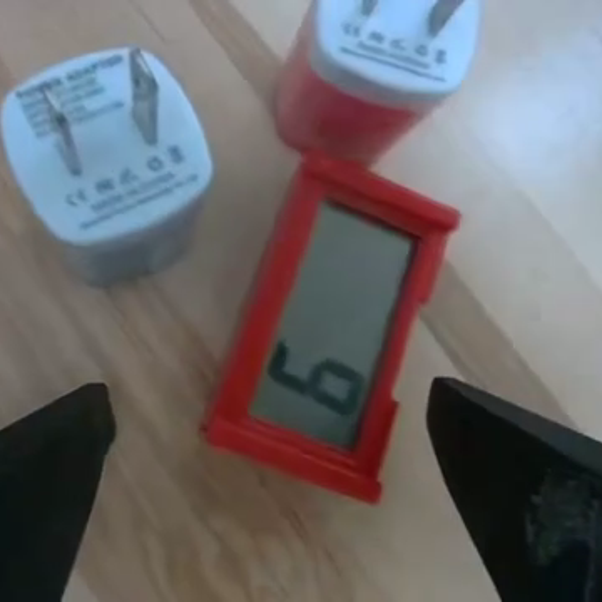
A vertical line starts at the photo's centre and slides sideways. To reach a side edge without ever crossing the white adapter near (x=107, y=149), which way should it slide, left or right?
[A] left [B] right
B
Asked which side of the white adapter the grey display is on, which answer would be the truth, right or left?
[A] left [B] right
B
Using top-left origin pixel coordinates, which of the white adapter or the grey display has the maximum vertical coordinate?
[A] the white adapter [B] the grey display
B
